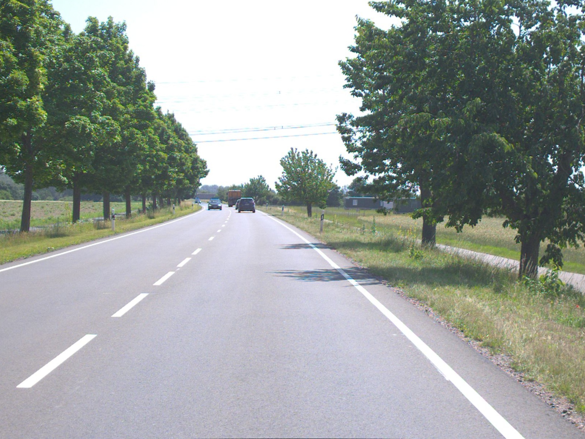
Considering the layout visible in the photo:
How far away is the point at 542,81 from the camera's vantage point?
26341mm

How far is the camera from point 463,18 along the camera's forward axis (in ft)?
88.6

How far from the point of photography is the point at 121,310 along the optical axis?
16743mm

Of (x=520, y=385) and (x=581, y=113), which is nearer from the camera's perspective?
(x=520, y=385)

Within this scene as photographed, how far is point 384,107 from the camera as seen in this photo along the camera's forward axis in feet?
134

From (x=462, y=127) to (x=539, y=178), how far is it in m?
1.85

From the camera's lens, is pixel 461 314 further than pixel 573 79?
No

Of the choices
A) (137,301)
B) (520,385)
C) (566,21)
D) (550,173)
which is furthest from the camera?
(566,21)

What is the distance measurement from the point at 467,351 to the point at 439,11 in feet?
56.1

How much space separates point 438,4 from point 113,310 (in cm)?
1457

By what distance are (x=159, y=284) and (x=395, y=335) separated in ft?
27.4

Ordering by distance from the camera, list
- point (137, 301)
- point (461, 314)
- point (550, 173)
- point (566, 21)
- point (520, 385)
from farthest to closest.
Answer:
point (566, 21), point (550, 173), point (137, 301), point (461, 314), point (520, 385)

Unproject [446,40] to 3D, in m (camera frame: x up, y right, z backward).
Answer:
(4.01, 3.49, -28.32)

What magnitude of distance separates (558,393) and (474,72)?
1629 cm

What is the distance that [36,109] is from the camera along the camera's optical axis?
3441cm

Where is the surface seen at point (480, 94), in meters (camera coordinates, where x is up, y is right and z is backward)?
(2.68, 4.08, -27.11)

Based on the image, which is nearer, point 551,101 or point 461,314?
point 461,314

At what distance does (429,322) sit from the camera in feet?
50.5

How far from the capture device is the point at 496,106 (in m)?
26.3

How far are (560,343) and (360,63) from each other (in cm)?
2978

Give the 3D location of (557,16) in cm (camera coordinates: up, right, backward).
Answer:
(417, 547, -2590)

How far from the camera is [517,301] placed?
19804 mm

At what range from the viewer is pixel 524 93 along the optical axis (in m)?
26.4
